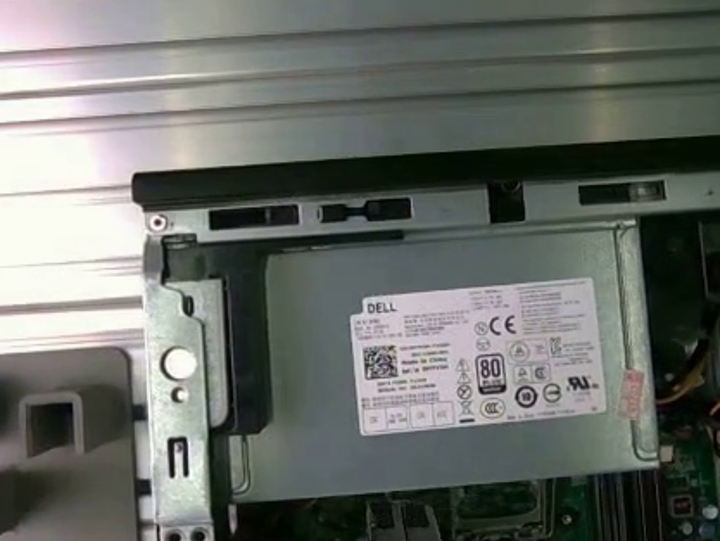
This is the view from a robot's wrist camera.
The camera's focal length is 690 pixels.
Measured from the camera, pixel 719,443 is 33.1 cm away.
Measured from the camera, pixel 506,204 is 20.7 cm away.
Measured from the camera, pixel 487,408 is 21.2 cm away.
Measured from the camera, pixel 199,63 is 37.7 cm away.
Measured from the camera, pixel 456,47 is 38.1 cm away.
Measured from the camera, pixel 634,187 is 20.9 cm away.
